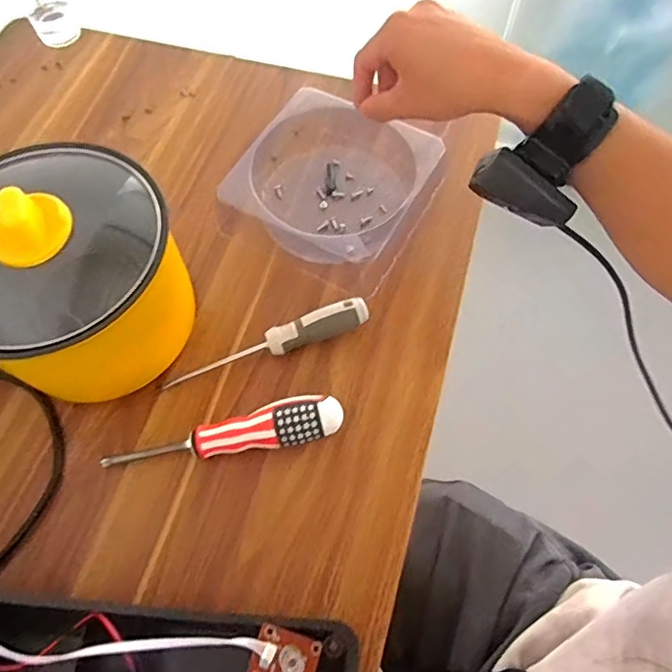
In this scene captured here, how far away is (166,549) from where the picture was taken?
39.9cm

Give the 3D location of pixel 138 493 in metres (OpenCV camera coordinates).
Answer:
(-0.151, 0.121, 0.415)

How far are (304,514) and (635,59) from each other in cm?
127.1

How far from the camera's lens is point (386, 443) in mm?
427

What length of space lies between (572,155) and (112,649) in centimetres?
41.2

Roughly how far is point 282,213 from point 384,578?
33.6 centimetres

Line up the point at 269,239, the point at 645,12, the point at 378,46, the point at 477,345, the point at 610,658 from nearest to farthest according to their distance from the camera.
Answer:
the point at 610,658
the point at 378,46
the point at 269,239
the point at 477,345
the point at 645,12

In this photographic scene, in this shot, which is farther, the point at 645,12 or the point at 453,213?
the point at 645,12

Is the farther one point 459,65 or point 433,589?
point 433,589

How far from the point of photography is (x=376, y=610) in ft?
1.251

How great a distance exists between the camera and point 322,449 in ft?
1.401

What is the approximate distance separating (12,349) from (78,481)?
0.450ft

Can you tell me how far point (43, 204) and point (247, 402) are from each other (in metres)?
0.205

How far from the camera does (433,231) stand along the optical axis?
0.509m

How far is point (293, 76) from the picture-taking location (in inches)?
24.49

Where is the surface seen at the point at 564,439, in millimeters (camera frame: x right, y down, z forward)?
(279, 127, 662)

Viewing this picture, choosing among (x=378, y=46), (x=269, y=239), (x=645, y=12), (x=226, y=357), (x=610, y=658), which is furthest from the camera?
(x=645, y=12)

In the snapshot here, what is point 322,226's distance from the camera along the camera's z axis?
0.511 metres

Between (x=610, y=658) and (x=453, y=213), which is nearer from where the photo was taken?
(x=610, y=658)

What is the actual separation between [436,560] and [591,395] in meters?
0.273

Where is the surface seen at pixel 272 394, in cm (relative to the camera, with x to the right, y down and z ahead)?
(-5.2, 4.8, 44.8)

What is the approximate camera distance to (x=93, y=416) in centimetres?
43.8

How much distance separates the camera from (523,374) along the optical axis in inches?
26.46
